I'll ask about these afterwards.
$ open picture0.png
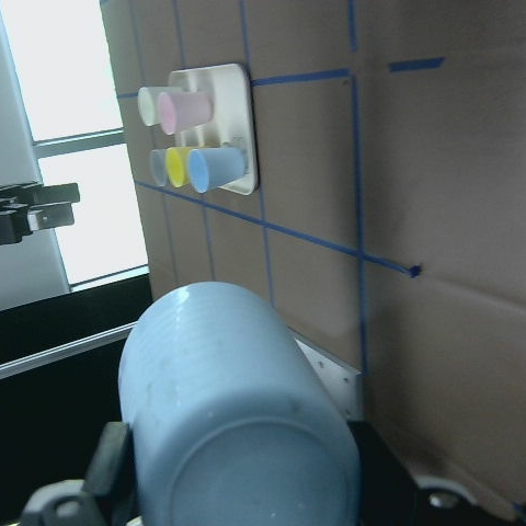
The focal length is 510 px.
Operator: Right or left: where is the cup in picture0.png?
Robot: Left
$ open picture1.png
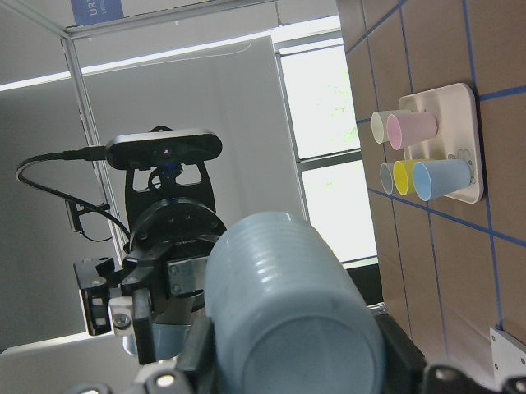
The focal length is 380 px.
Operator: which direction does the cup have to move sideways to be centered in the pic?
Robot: Left
